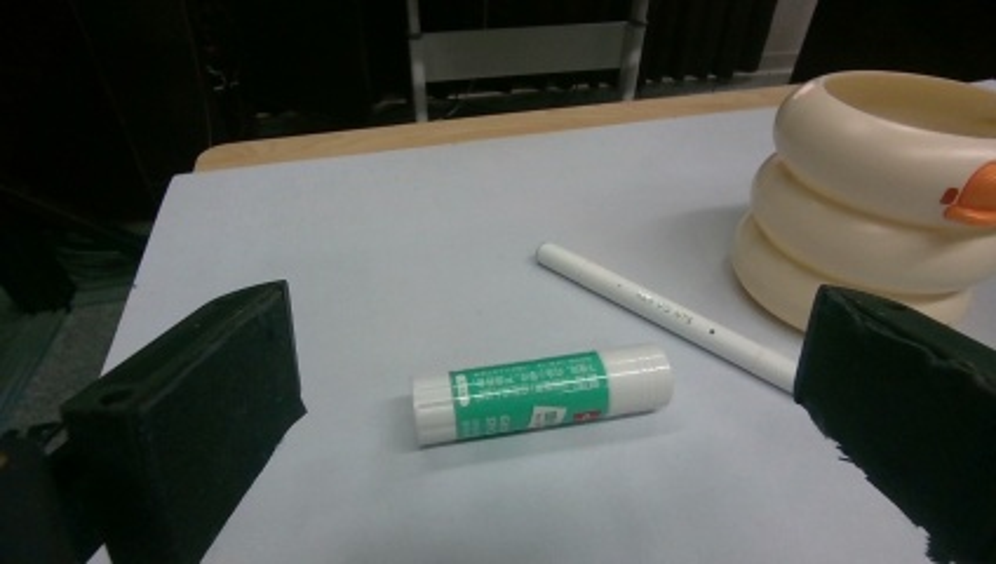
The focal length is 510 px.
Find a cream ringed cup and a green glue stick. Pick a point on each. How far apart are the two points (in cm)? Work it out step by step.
Cream ringed cup: at (877, 191), depth: about 18.8 cm
Green glue stick: at (541, 391), depth: about 18.4 cm
Gap across the image: about 14.5 cm
Depth gap = 18.8 - 18.4 = 0.4 cm
Total distance = sqrt(gap across the image^2 + depth gap^2) = sqrt(14.5^2 + 0.4^2) = 14.5 cm
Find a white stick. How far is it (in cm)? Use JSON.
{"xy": [658, 313], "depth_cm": 23.7}
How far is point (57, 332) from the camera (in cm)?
111.7
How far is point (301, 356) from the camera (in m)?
0.226
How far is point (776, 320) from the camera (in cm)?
24.6
